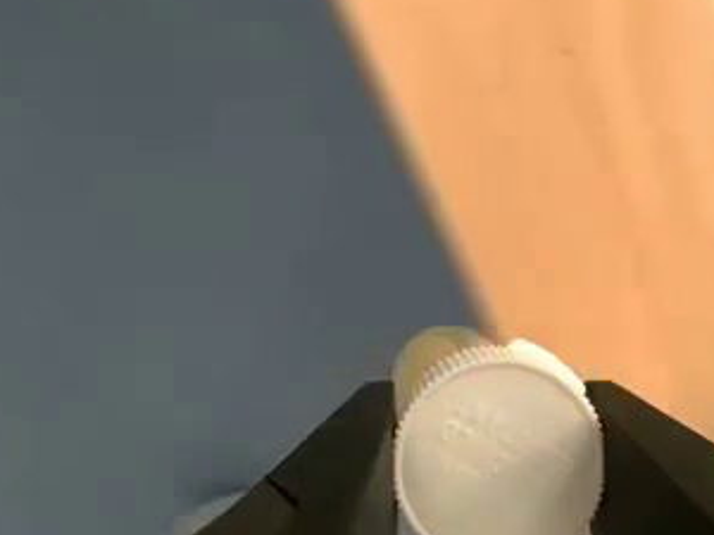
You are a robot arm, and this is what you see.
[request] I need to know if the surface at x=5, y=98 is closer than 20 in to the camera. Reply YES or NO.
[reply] YES
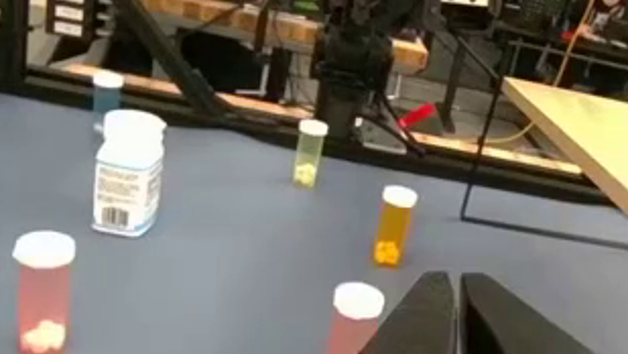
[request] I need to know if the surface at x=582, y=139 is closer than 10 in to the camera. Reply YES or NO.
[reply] NO
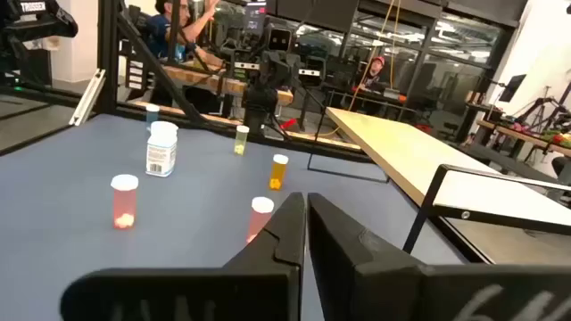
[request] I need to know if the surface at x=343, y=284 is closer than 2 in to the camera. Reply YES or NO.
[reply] NO
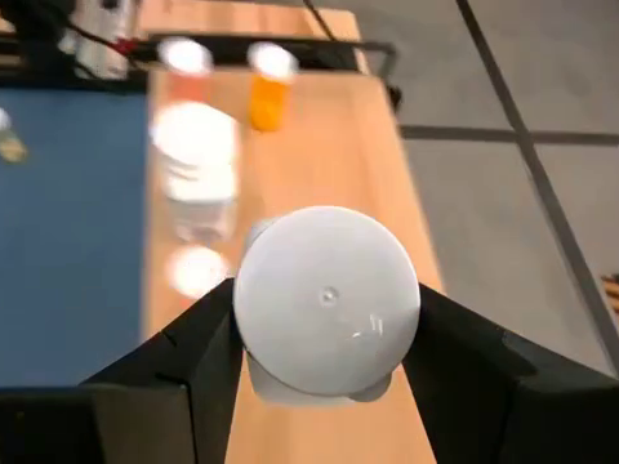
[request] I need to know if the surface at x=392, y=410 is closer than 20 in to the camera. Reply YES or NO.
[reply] YES
